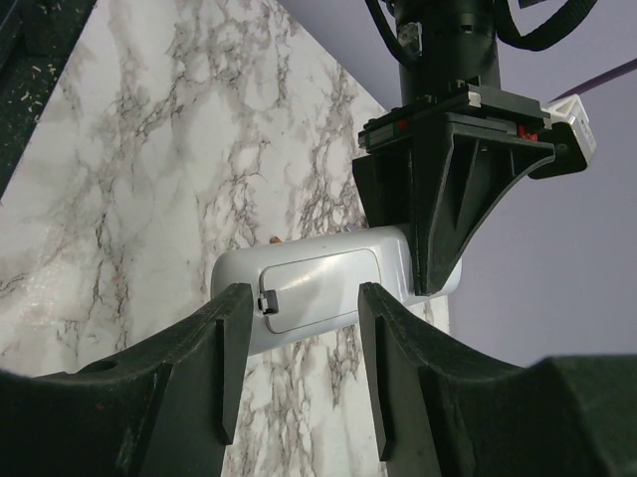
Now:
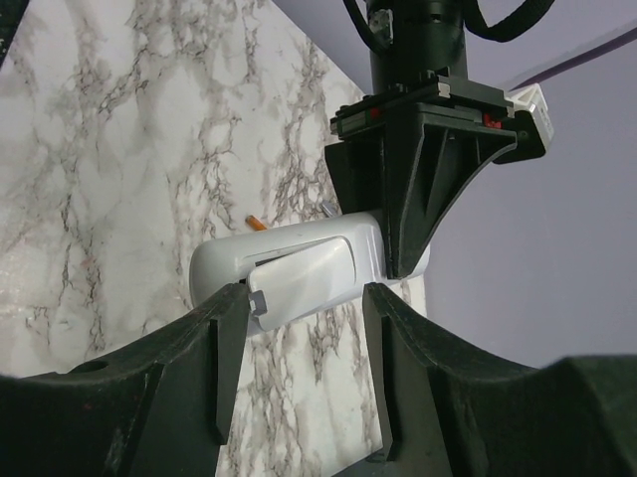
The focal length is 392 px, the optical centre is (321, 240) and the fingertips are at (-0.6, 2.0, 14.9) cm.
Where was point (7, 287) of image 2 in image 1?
[42, 300]
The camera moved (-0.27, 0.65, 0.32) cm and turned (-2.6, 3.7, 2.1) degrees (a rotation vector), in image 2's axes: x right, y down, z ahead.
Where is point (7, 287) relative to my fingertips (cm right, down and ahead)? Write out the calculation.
Match in image 1: (42, 300)
Lens distortion: small
Without the rotation = (42, 300) rotated by (2.6, -3.7, -2.1) degrees = (6, 296)
Disparity in y = 296 - 287 = 9 px, too small to triangulate
Estimated depth ≈ 26.3 cm
Right of the camera ≈ -21.4 cm
Down from the camera ≈ 3.2 cm
From the fingertips = (right, down, depth) - fingertips = (-21.4, 3.2, 26.3) - (-0.6, 2.0, 14.9) = (-20.8, 1.2, 11.4) cm
Between the fingers? no
